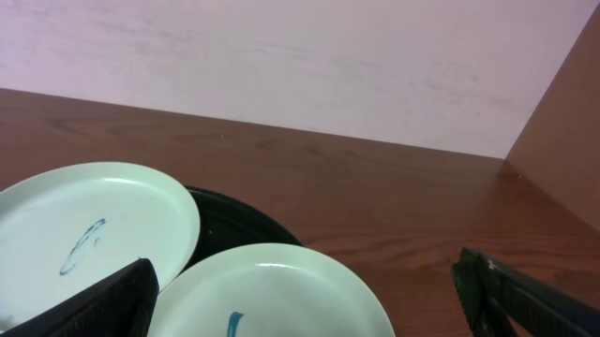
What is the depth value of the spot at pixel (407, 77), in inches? 22.8
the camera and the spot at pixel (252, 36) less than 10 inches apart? no
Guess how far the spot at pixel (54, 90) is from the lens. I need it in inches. 21.4
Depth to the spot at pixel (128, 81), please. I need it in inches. 21.4
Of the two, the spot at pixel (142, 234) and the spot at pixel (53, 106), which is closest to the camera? spot at pixel (142, 234)
